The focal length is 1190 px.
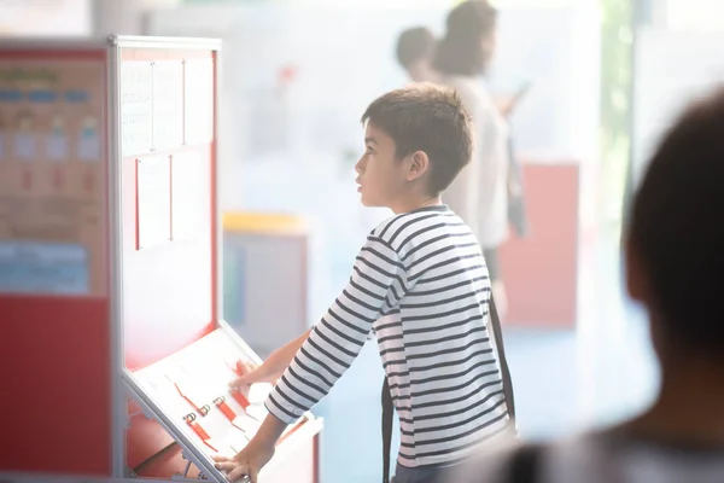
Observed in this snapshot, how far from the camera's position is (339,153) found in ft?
22.9

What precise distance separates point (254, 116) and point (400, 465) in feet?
16.7

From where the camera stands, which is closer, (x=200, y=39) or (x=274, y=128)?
(x=200, y=39)

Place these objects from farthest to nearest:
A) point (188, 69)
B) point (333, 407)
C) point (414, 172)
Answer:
point (333, 407) > point (188, 69) > point (414, 172)

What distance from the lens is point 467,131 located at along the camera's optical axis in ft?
7.41

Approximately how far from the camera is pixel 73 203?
2.35 m

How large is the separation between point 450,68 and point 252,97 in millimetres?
2948

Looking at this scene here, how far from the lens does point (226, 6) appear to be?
6988 millimetres

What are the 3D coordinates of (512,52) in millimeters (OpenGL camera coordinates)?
(829, 1041, -6566)

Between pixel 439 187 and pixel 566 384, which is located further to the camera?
pixel 566 384

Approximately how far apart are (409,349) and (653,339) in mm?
1228

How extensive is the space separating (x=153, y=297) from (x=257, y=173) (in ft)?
15.3

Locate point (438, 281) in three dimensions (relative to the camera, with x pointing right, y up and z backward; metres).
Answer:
(0.13, -0.07, -2.07)

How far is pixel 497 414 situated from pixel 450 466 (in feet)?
0.46

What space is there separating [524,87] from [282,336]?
83.5 inches

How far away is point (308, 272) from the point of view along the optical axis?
5.43m

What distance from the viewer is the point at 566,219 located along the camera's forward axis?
6.71m

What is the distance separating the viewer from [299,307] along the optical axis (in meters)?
5.42

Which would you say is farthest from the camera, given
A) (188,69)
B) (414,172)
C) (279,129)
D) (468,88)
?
(279,129)

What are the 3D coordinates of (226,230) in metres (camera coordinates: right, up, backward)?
(-0.63, 0.05, -5.51)

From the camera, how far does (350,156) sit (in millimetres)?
6965

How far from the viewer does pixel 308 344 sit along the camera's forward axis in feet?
7.11

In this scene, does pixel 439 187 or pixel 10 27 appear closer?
pixel 439 187
